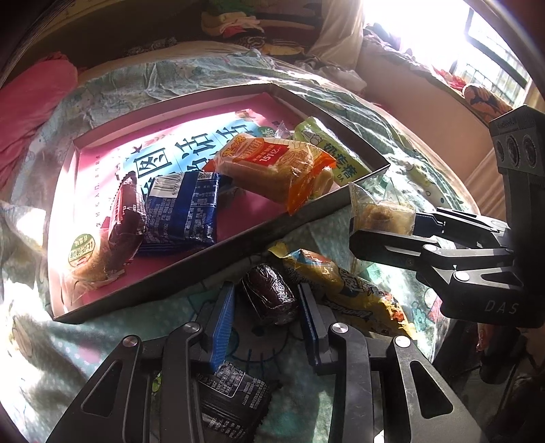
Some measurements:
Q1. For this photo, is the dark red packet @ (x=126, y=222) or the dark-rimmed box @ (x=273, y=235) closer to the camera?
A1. The dark red packet.

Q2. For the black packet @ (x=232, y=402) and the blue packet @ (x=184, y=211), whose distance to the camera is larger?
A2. The blue packet.

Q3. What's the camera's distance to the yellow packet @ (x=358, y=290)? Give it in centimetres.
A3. Roughly 11.3 cm.

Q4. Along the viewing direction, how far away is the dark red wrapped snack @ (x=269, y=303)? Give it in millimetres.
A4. Roughly 105 mm.

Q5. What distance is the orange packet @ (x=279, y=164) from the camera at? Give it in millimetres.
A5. Roughly 131 mm.

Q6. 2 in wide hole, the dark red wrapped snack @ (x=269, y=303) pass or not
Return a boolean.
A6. True

